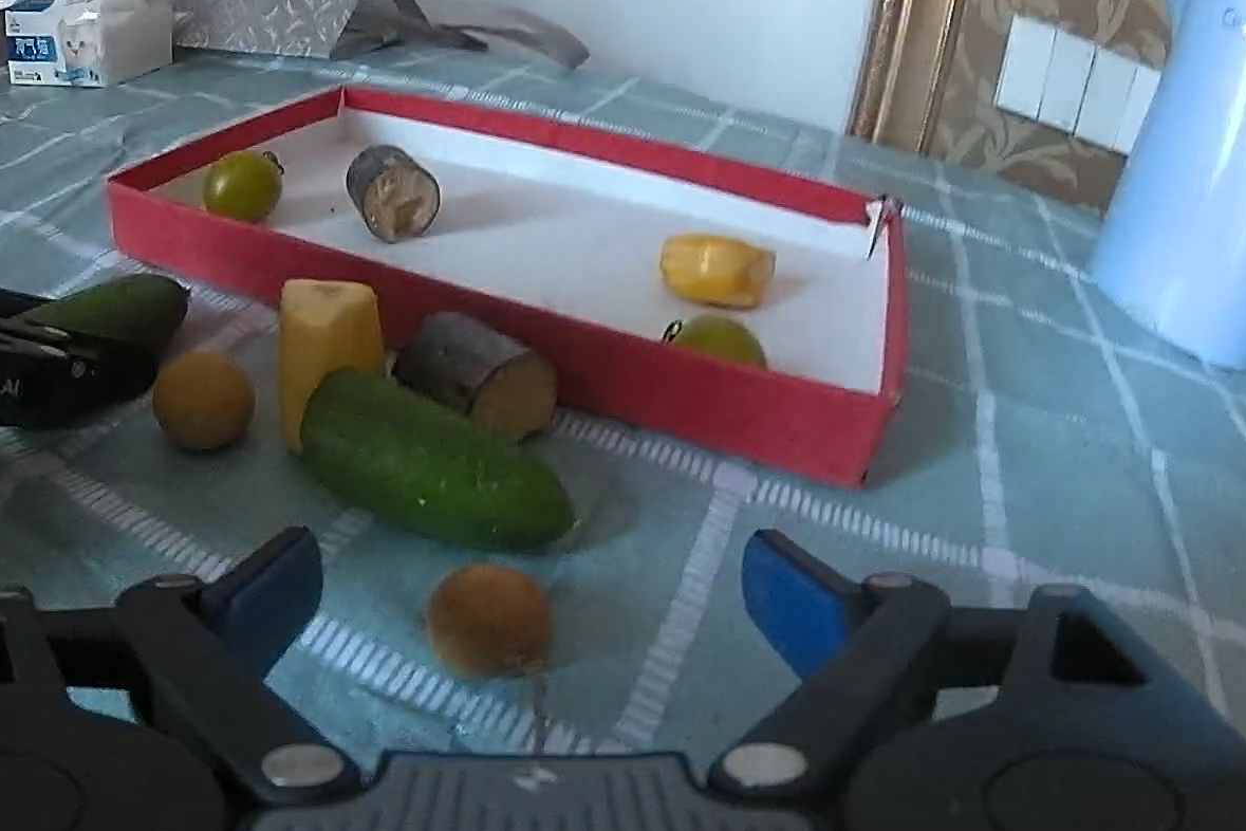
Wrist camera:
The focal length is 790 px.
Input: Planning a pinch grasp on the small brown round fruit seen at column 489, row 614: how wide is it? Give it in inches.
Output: 1.1 inches
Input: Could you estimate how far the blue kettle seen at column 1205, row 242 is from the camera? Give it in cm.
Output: 34.0 centimetres
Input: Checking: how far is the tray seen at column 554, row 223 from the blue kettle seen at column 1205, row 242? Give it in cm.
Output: 39.3 centimetres
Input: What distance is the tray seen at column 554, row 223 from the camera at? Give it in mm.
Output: 371 millimetres
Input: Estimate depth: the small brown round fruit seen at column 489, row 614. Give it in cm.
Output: 15.9 centimetres
